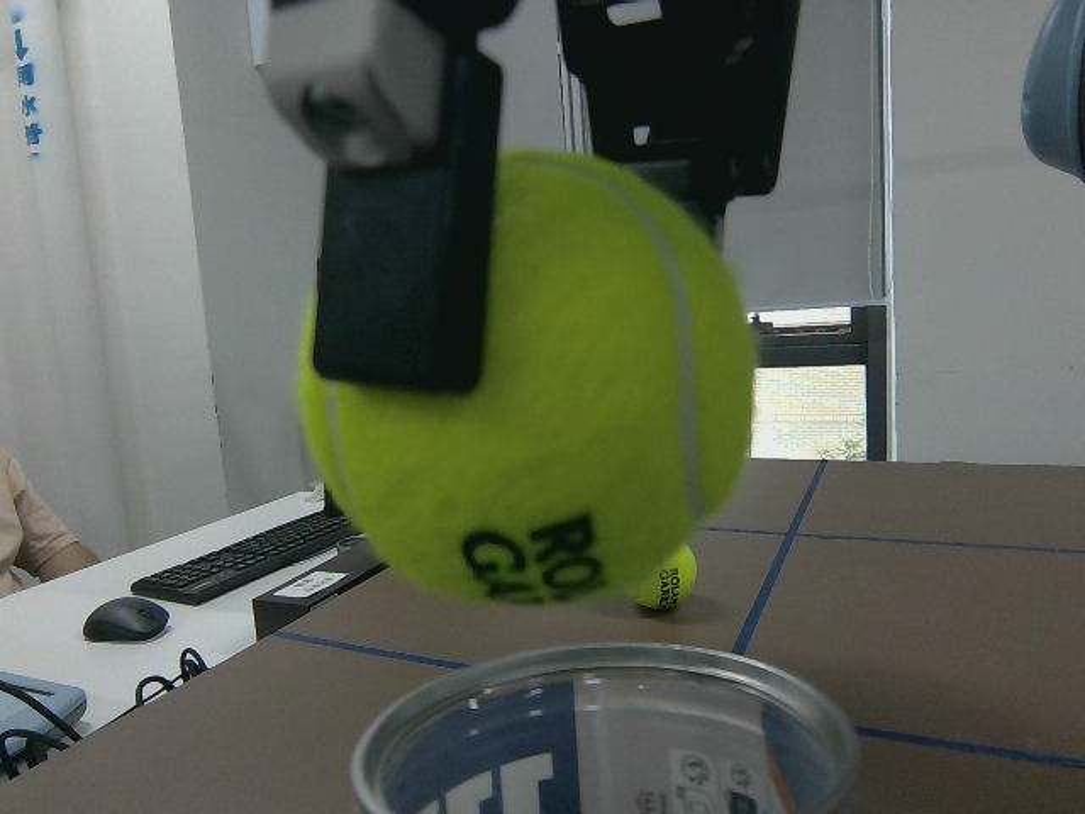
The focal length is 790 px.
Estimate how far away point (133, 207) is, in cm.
218.3
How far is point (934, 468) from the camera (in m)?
1.15
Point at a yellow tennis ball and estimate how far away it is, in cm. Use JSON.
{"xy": [545, 484], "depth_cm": 10.2}
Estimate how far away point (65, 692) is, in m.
0.78
